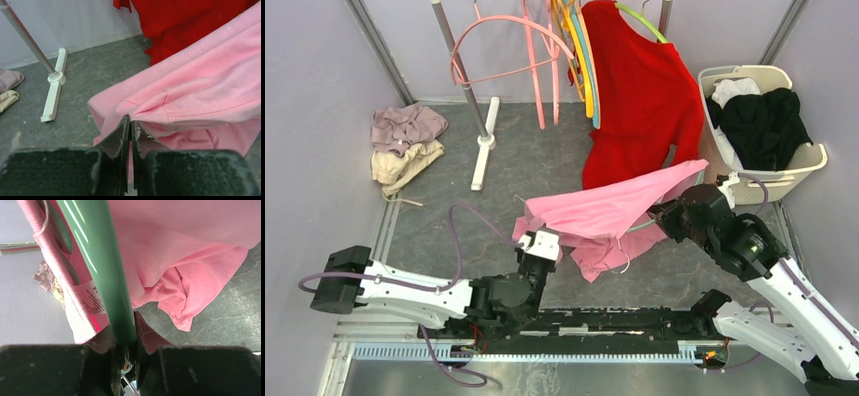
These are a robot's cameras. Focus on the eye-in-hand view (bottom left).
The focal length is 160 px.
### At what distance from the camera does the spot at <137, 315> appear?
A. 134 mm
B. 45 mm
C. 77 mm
A

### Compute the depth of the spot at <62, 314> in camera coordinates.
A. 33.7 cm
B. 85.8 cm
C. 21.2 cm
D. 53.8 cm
B

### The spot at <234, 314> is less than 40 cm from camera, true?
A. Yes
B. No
A

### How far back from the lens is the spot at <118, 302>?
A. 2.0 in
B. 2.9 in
B

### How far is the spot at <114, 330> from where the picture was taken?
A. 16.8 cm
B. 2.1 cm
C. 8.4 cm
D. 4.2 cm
C

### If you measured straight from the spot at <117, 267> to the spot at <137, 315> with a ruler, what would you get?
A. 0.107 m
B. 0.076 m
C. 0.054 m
B

